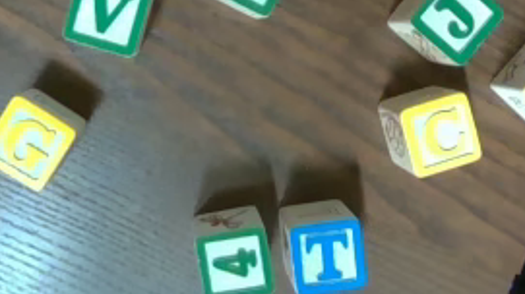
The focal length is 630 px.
In three-dimensional space, how far apart are the yellow cube at pixel (35, 130) and the B-sided cube at pixel (446, 18)? Tell me briefly. Roughly 17.5 cm in a straight line.
Is the yellow cube at pixel (35, 130)'s width bigger than 4.8 cm? No.
